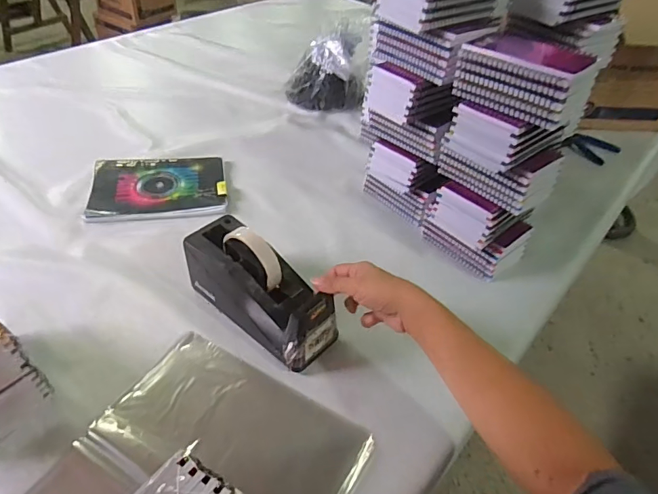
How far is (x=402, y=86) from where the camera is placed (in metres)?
0.609

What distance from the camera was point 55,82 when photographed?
98.8cm

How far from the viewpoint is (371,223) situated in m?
0.736

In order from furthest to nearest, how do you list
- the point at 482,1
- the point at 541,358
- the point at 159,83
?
the point at 541,358 > the point at 159,83 > the point at 482,1

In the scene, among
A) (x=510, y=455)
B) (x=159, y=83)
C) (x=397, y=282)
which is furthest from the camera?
(x=159, y=83)

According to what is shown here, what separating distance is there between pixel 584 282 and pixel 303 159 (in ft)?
4.344

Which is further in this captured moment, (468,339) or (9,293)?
(9,293)

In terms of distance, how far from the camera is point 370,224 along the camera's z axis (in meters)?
0.733

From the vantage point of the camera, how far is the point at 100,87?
1.007 metres

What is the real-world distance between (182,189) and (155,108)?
1.085 feet

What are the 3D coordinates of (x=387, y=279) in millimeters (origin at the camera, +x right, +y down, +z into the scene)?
(60, 35, 468)

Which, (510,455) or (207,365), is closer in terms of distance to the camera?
(510,455)

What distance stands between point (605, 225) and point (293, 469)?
65.9 cm

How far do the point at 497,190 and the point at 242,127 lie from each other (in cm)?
55.6

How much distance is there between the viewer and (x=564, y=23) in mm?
601

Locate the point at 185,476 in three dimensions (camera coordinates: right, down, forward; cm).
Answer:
(-10.3, 16.4, 30.9)

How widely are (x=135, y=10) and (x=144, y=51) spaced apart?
1.160 meters

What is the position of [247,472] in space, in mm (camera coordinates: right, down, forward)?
(-84, 231, 446)

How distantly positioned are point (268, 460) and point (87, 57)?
41.16 inches

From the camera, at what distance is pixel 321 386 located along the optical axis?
51.6 cm

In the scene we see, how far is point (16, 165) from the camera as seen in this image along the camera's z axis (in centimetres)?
76.4

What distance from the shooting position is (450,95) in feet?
1.926

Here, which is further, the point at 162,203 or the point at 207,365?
the point at 162,203
